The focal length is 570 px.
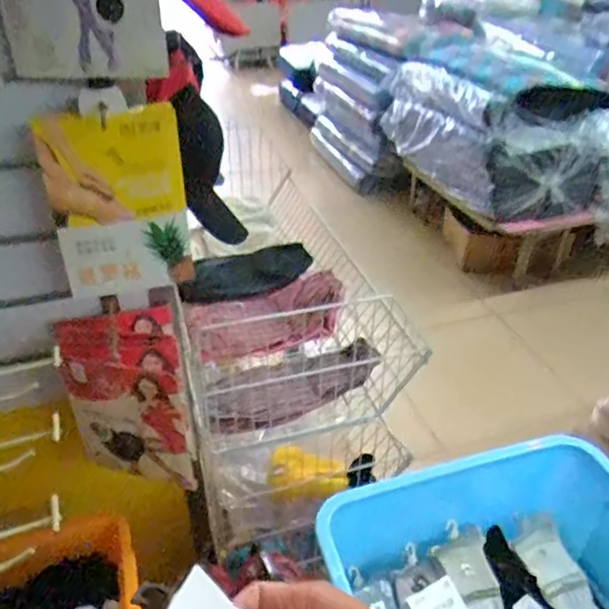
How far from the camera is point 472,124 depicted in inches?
90.25

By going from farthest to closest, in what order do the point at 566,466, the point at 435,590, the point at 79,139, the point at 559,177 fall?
1. the point at 559,177
2. the point at 566,466
3. the point at 435,590
4. the point at 79,139

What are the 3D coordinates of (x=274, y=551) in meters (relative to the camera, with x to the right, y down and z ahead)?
(-0.064, 0.520, 1.192)

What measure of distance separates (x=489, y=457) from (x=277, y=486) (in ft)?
1.523

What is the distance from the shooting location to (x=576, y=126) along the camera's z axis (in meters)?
2.063

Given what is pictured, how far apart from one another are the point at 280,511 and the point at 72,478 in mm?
423

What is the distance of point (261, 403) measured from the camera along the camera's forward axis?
1030 mm

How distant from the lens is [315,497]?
1.221 m

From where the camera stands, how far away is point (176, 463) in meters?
0.877

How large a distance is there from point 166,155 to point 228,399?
18.73 inches

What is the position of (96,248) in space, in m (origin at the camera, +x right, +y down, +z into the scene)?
(-0.272, -0.073, 0.741)

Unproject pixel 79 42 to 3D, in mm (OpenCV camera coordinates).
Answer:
(-248, -288, 623)

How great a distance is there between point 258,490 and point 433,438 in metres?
1.300

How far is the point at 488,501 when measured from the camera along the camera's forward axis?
98.3 cm

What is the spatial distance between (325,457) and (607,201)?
1.819 metres

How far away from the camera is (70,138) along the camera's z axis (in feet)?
2.209

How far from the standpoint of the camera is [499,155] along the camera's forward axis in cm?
211.3

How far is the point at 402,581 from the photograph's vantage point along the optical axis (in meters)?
0.943

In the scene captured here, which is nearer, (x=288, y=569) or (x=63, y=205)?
(x=63, y=205)

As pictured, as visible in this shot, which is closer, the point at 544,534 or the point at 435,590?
the point at 435,590

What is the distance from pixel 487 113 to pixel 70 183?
204.9cm

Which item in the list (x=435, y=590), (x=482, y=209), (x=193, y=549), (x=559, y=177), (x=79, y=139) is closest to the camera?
(x=79, y=139)

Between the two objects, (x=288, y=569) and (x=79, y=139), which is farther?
(x=288, y=569)
